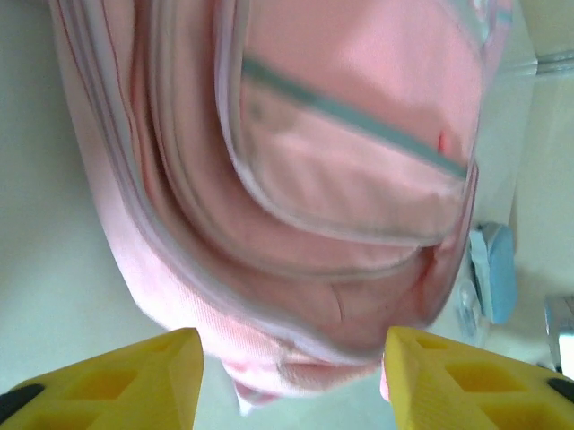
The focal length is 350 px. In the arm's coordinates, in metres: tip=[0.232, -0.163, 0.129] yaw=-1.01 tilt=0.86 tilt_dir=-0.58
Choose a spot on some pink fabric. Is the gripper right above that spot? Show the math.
Pink fabric: pixel (290, 335)
Where the gripper would land: (177, 292)
Gap right in the image ≈ 0.044 m
Gap up in the image ≈ -0.026 m
Image right, in the arm's axes = (cos(yaw), sin(yaw)) = (cos(-1.01), sin(-1.01)) = (0.532, -0.847)
Image up, in the arm's axes = (-sin(yaw), cos(yaw)) = (0.847, 0.532)
Move = gap right * image right + gap up * image up = 0.044 * (0.532, -0.847) + (-0.026) * (0.847, 0.532) = (0.001, -0.051) m
Target = tip + move = (0.232, -0.163) + (0.001, -0.051) = (0.233, -0.214) m
Distance to move = sqrt(0.001^2 + (-0.051)^2) = 0.051 m
Lined up (within 0.02 m)? 0.051 >= 0.02, so no
